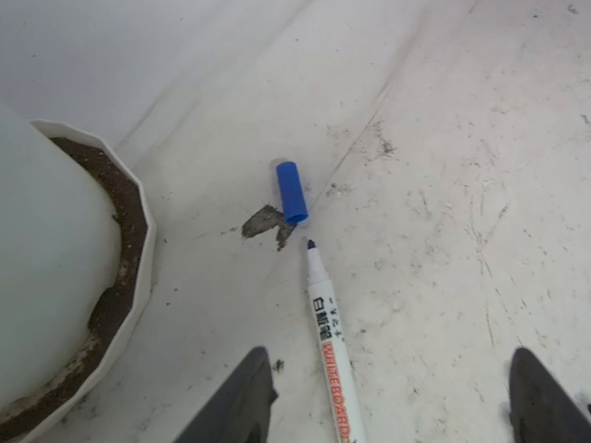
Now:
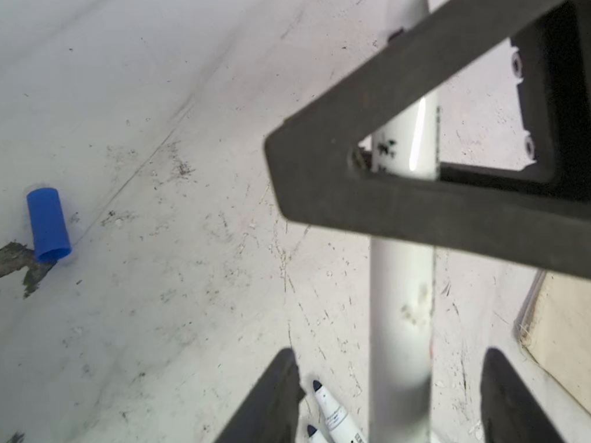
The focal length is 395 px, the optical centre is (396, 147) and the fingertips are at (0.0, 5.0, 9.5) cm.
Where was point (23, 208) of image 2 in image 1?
[273, 177]
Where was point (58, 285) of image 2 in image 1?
[298, 243]
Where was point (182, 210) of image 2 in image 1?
[387, 186]
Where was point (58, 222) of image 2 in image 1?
[298, 191]
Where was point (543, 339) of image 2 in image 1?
out of view
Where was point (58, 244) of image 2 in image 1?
[299, 210]
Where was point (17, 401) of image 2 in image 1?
[277, 334]
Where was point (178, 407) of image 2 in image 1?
[392, 366]
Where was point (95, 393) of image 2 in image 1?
[329, 340]
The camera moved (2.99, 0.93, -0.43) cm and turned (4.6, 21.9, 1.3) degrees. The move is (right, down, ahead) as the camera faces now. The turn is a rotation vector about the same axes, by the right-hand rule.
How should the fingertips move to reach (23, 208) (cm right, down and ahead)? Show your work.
Match in image 1: (273, 177)
Lens distortion: small
With the camera's turn undone = (273, 177) rotated by (-4.6, -21.9, -1.3) degrees = (72, 226)
Disparity in x = 72 − 23 = 49 px
Pixels from centre = 72 − 396 = -324 px
Depth = (focal length × move right − pixels from centre × move ahead) / disparity = (395 × 2.99 − (-324) × (-0.43)) / 49 = (1181.05 − 139.32) / 49 = 1041.73 / 49 = 21.3 cm
Right of the camera ≈ -20.2 cm
Down from the camera ≈ 3.0 cm
Offset = (right, down, depth) − fingertips = (-20.2, 3.0, 21.3) − (0.0, 5.0, 9.5) = (-20.2, -2.0, 11.8) cm
Between the fingers? no
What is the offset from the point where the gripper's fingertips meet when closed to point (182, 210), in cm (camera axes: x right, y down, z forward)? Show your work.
Match in image 1: (387, 186)
Lens distortion: small
With the camera's turn undone = (387, 186) rotated by (-4.6, -21.9, -1.3) degrees = (227, 226)
Disparity in x = 227 − 182 = 45 px
Pixels from centre = 227 − 396 = -169 px
Depth = (focal length × move right − pixels from centre × move ahead) / disparity = (395 × 2.99 − (-169) × (-0.43)) / 45 = (1181.05 − 72.67) / 45 = 1108.38 / 45 = 24.6 cm
Right of the camera ≈ -13.3 cm
Down from the camera ≈ 3.7 cm
Offset = (right, down, depth) − fingertips = (-13.3, 3.7, 24.6) − (0.0, 5.0, 9.5) = (-13.3, -1.3, 15.1) cm
Between the fingers? no
